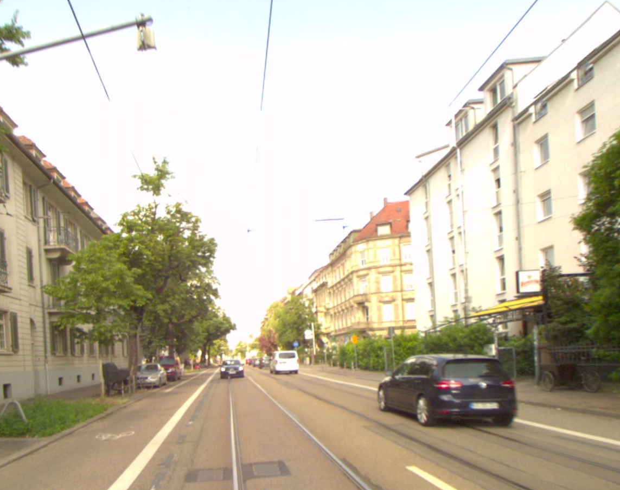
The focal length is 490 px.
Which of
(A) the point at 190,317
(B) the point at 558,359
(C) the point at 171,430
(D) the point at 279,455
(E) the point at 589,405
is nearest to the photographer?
(D) the point at 279,455

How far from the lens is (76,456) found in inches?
325

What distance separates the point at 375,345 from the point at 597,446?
28037mm

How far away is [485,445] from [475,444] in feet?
0.76

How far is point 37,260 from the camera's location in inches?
918

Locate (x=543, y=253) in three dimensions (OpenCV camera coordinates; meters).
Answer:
(12.13, 0.73, 28.61)

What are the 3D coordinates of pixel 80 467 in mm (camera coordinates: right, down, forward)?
(-3913, 3675, 7385)

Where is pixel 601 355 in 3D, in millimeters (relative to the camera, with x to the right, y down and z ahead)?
(9473, 3738, 17185)

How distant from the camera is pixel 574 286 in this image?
1879 cm

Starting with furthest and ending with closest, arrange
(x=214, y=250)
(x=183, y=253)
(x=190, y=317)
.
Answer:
(x=190, y=317), (x=214, y=250), (x=183, y=253)

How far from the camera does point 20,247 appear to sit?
21.0m

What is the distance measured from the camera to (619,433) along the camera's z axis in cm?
1028

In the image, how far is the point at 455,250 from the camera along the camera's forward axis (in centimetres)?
3891

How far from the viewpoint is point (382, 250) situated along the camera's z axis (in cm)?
6491

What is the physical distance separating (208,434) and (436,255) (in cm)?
3372

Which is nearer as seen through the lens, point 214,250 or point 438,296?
point 214,250

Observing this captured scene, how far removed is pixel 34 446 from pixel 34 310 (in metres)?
14.8

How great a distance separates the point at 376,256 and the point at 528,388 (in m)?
56.6

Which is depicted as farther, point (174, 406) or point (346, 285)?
point (346, 285)

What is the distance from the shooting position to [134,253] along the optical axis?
22993 millimetres

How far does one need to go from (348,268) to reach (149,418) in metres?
57.1

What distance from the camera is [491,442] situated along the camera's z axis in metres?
8.72

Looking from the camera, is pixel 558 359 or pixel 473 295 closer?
pixel 558 359
